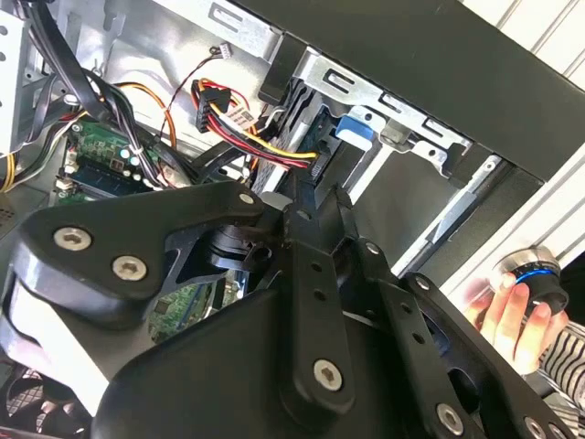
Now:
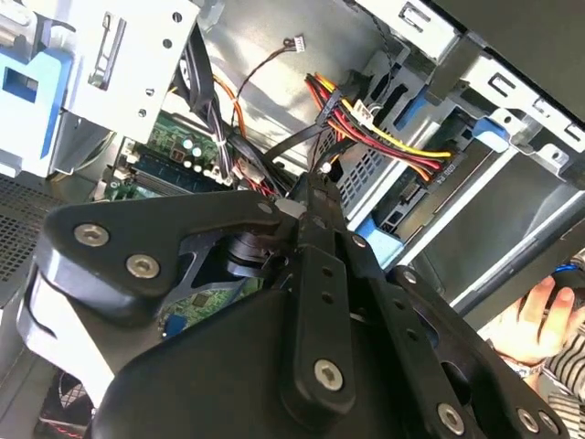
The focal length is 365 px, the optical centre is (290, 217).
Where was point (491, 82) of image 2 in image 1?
[327, 79]
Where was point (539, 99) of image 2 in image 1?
[384, 94]
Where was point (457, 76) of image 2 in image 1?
[289, 73]
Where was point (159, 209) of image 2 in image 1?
on the gripper
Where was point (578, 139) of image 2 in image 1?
[440, 135]
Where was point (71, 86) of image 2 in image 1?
out of view
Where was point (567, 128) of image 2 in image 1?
[424, 123]
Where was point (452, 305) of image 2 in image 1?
hidden
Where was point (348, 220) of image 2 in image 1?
hidden
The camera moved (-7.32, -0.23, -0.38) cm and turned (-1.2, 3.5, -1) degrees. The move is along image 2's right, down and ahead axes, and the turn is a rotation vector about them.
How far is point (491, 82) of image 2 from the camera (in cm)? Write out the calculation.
In image 1: (327, 79)
Lens distortion: small
Without the rotation = (327, 79) rotated by (1.2, -3.5, 1) degrees = (307, 71)
Shift in x = 307 - 491 = -184 px
Pixels from centre = 307 - 290 = 17 px
Depth = (focal length · move right - pixels from centre · move ahead) / shift = (365 · (-7.32) - 17 · (-0.38)) / (-184) = (-2671.8 - (-6.46)) / (-184) = -2665.34 / (-184) = 14.5 cm
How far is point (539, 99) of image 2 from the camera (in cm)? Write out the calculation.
In image 1: (384, 94)
Lens distortion: small
Without the rotation = (384, 94) rotated by (1.2, -3.5, 1) degrees = (363, 89)
Shift in x = 363 - 539 = -176 px
Pixels from centre = 363 - 290 = 73 px
Depth = (focal length · move right - pixels from centre · move ahead) / shift = (365 · (-7.32) - 73 · (-0.38)) / (-176) = (-2671.8 - (-27.74)) / (-176) = -2644.06 / (-176) = 15.0 cm
